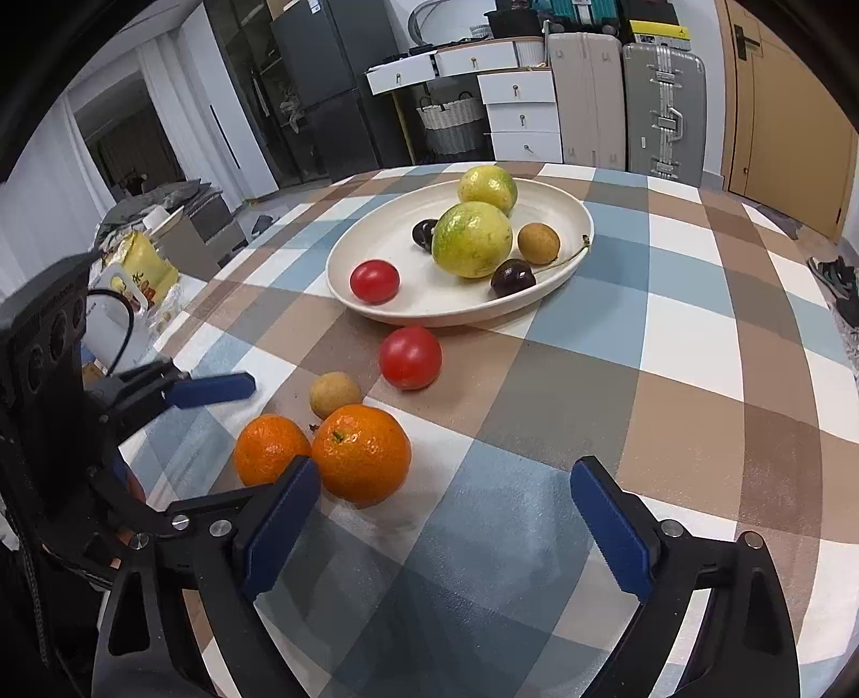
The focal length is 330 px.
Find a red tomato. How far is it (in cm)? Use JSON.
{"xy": [373, 281], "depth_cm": 19.9}
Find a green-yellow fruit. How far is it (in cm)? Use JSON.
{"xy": [472, 238], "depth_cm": 17.5}
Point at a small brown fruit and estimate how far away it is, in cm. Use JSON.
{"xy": [537, 243], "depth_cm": 19.0}
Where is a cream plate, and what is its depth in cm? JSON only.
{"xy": [376, 235], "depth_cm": 27.1}
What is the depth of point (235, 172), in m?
2.311
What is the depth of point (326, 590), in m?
0.113
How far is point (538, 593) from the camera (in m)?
0.099
